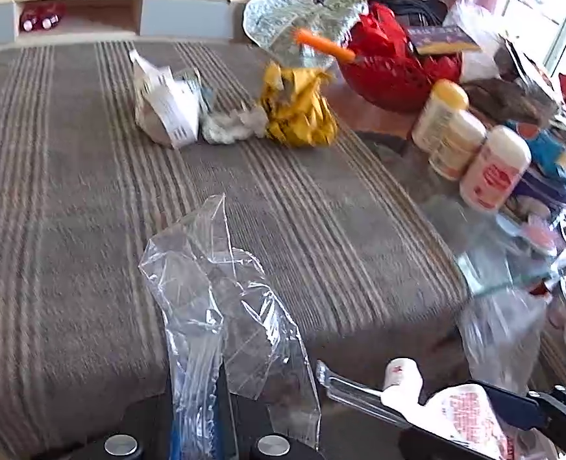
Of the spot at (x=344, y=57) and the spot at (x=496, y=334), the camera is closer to the spot at (x=496, y=334).
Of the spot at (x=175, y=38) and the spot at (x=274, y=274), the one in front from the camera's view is the spot at (x=274, y=274).
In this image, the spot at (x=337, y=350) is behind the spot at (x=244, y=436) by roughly 8.3 in.
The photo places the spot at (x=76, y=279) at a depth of 9.2 in.
